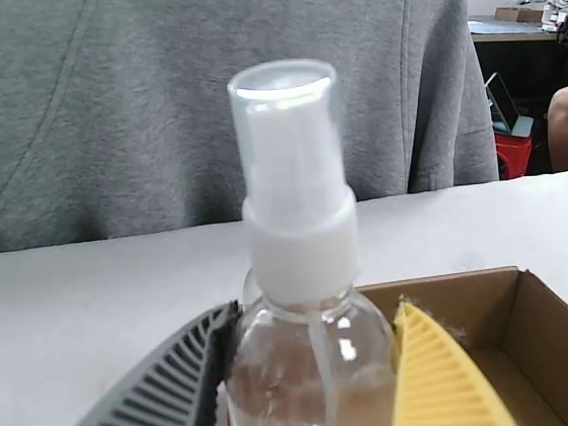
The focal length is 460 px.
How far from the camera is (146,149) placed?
322 mm

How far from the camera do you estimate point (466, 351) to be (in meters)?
0.244

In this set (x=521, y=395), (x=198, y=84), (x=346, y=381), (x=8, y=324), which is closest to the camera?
(x=346, y=381)

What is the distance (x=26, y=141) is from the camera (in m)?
0.308

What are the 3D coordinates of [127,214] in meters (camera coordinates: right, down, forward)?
(-0.117, 0.001, 0.342)

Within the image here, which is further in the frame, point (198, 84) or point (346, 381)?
point (198, 84)

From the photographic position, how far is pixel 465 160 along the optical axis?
0.444 metres

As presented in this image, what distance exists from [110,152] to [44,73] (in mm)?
62

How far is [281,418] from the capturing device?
0.105 metres

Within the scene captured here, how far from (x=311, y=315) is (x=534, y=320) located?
16.6 cm

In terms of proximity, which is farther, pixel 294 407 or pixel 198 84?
pixel 198 84

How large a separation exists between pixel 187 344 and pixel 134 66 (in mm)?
240

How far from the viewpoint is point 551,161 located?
145.2cm

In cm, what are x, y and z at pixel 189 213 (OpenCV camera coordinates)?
(-7.6, 0.0, 36.8)

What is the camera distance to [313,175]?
8.5cm

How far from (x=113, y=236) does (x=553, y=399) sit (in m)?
0.300

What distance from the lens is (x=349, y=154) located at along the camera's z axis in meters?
0.396

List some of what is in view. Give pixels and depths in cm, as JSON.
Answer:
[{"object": "cardboard box", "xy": [531, 311], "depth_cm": 22.0}]
